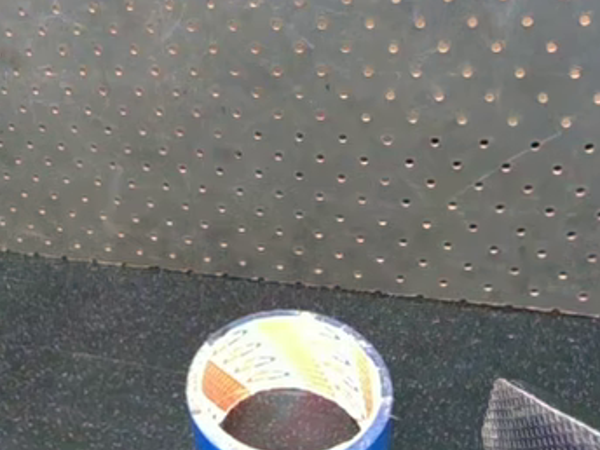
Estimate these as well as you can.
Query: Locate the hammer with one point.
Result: Not in view.
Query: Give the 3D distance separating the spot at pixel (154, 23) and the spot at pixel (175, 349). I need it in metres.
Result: 0.198 metres.
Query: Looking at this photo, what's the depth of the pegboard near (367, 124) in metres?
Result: 0.340 metres.
